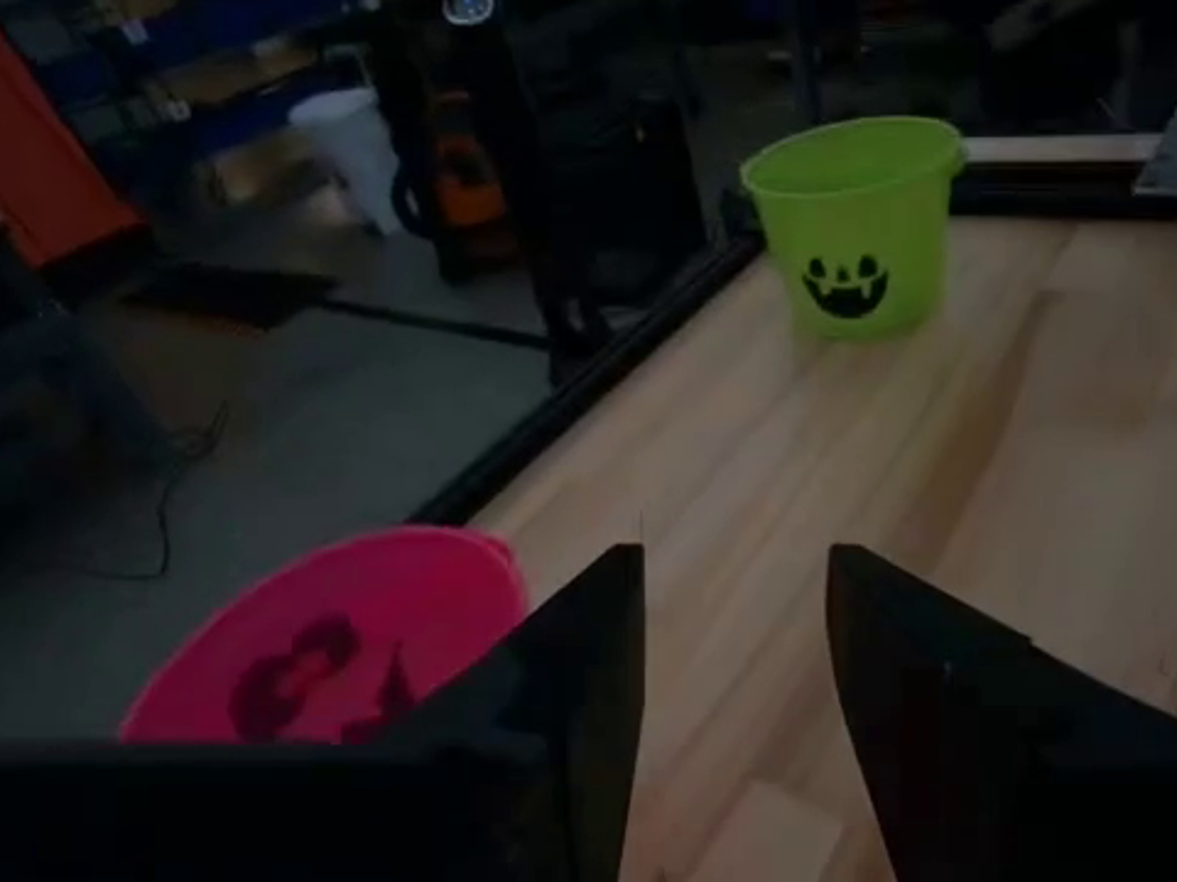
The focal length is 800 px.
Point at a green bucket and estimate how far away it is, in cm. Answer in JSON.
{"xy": [879, 194], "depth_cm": 49.7}
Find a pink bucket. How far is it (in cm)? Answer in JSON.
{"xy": [339, 640], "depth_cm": 34.1}
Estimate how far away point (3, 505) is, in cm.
250.3
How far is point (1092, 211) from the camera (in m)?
0.65
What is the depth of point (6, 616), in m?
2.03
